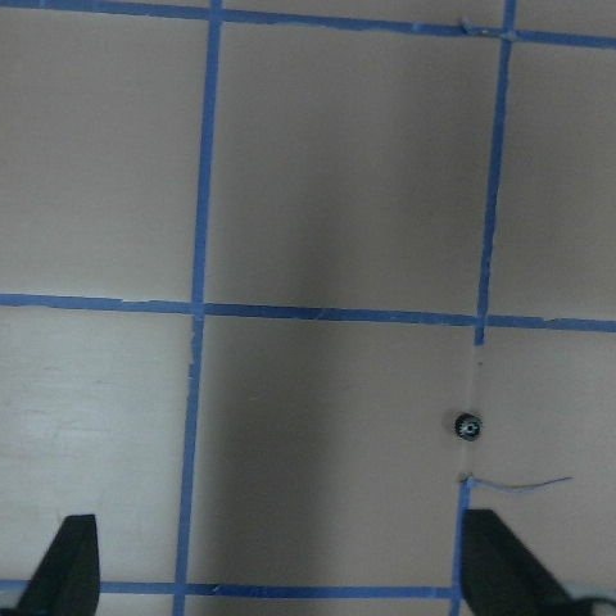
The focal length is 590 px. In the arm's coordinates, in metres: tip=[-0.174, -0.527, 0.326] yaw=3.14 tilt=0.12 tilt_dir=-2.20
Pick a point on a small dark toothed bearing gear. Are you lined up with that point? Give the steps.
Small dark toothed bearing gear: at (470, 424)
Where the gripper would land: (219, 372)
Error right in the picture: about 0.212 m
Error up in the picture: about -0.050 m
Picture right, in the arm's axes = (cos(yaw), sin(yaw)) = (cos(3.14), sin(3.14)) = (-1.000, 0.002)
Picture up, in the arm's axes = (-sin(yaw), cos(yaw)) = (-0.002, -1.000)
Move = error right * picture right + error up * picture up = 0.212 * (-1.000, 0.002) + (-0.050) * (-0.002, -1.000) = (-0.212, 0.050) m
Target = tip + move = (-0.174, -0.527) + (-0.212, 0.050) = (-0.386, -0.477) m
Length of the move = sqrt((-0.212)^2 + 0.050^2) = 0.218 m
Lined up (within 0.02 m)? 0.218 >= 0.02, so no
